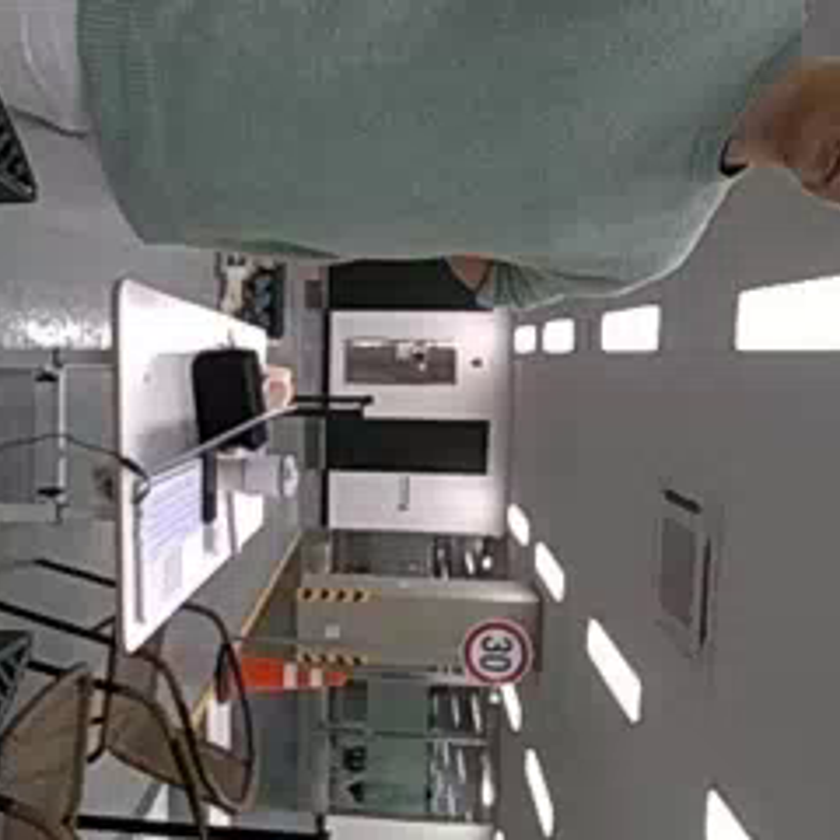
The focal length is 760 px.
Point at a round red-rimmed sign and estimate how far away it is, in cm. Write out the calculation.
Location: (498, 645)
Endpoints: (463, 652), (530, 652)
Size in the image = 530 - 463 = 67 px
Real size ≈ 43.5 cm
Depth = focal length * real size / size in the image = 760 * 43.5 / 67 = 493.4 cm
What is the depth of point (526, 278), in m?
1.038
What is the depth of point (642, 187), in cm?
77.9
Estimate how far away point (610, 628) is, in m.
5.339
